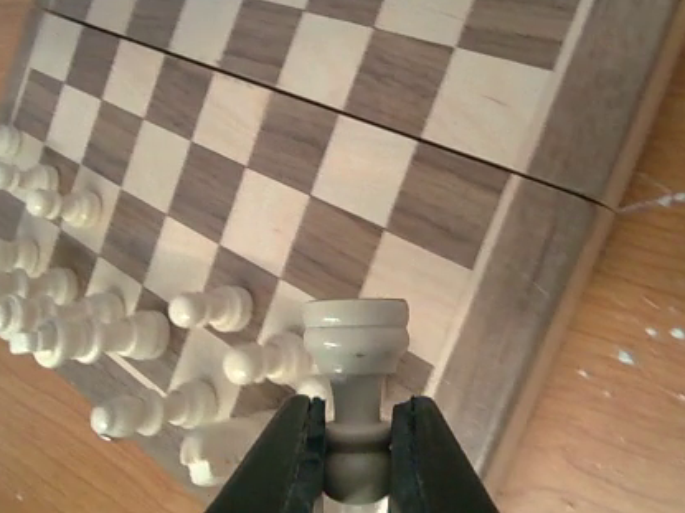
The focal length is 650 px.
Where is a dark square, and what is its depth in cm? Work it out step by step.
Position in the image: (448, 197)
Edges: (428, 249), (465, 157)
Size in the image = √((465 - 428)² + (249 - 157)²) = 99 px
Actual size ≈ 2.8 cm
Distance from the camera = focal length × actual size / size in the image = 650 × 2.8 / 99 = 18.4 cm
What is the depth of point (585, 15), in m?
0.172
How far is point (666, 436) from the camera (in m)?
0.172
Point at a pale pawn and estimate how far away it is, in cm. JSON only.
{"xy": [220, 309], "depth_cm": 21.2}
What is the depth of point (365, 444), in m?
0.088
